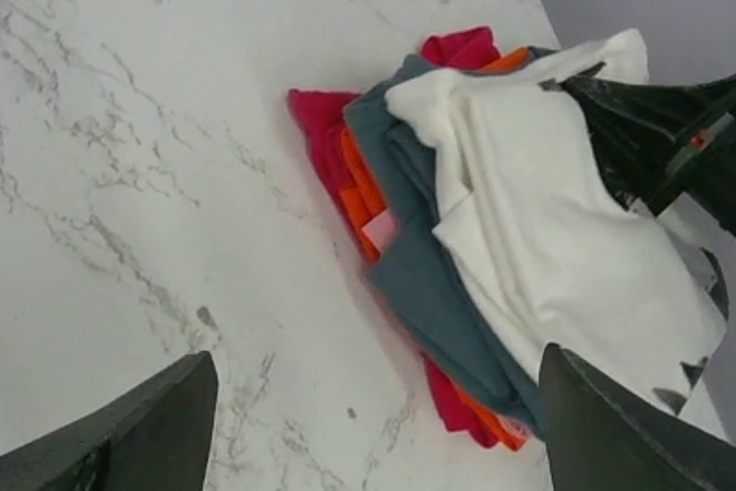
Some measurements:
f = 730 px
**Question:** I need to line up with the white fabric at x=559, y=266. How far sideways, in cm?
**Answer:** Right by 9.5 cm.

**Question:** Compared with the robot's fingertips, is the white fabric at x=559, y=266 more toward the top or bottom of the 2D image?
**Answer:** Top.

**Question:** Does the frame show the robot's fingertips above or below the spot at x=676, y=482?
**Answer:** Above.

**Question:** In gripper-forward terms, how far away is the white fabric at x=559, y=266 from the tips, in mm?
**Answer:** 169 mm.

